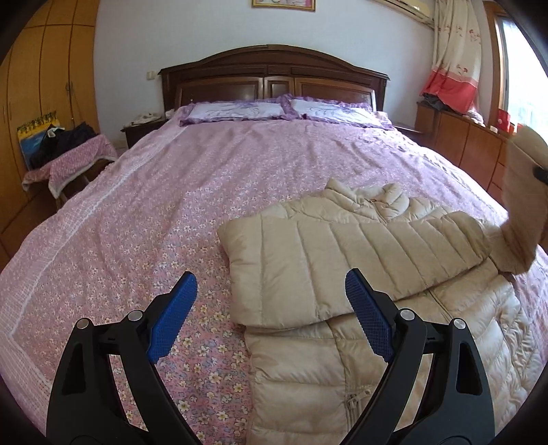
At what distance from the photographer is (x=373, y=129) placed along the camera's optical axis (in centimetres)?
117.1

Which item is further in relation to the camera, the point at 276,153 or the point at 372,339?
the point at 276,153

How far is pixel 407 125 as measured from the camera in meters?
1.746

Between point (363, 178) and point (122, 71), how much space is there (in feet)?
7.567

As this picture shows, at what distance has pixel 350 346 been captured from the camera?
0.498 ft

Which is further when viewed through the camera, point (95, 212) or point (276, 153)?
point (276, 153)

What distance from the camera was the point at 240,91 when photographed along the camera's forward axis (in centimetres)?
147.5

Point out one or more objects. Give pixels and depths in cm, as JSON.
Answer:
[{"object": "bed", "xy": [171, 192], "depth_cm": 42.7}]

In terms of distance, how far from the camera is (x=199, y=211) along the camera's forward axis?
35.8 centimetres

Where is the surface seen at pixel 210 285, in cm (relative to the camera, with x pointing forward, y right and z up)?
(22.9, -7.1, -7.9)

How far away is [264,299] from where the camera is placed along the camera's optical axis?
17.7cm

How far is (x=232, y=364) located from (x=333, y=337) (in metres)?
0.097

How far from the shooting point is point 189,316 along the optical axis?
0.636 ft

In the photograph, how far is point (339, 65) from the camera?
4.631 ft

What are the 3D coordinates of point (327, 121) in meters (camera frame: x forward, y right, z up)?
(1.196, 0.367, 0.621)

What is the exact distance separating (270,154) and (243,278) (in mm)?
494

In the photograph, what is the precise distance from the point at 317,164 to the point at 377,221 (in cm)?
28.5

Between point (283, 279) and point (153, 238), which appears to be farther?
point (153, 238)
